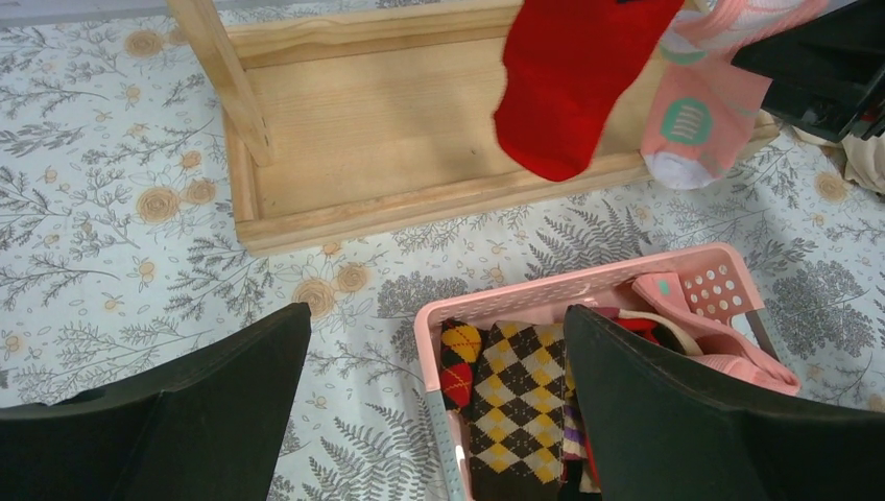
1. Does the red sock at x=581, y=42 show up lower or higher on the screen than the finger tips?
Higher
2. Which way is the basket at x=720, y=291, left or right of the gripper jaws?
Right
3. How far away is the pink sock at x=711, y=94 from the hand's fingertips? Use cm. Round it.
36 centimeters
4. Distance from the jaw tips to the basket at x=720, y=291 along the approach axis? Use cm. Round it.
16 centimeters
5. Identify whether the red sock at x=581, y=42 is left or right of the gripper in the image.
Right
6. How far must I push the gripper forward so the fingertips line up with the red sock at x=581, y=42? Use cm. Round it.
16 centimeters
